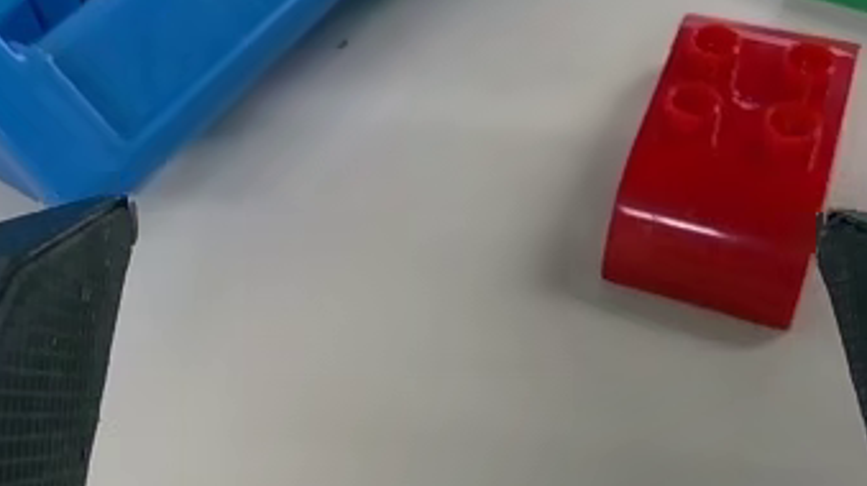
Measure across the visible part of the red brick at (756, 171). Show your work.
Physical span ≈ 3.1 cm
Endpoints: (635, 140), (826, 190)
Span in the image = √((826 - 635)² + (190 - 140)²) = 197 px
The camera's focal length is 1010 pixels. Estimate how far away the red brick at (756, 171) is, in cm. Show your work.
Distance from the camera = focal length · physical span / span in the image = 1010 · 3.1 / 197 = 15.9 cm
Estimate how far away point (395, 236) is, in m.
0.193
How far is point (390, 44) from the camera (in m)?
0.228
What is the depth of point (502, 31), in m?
0.228
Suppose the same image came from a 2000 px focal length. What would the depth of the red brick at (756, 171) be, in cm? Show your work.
Distance from the camera = focal length · physical span / span in the image = 2000 · 3.1 / 197 = 31.5 cm
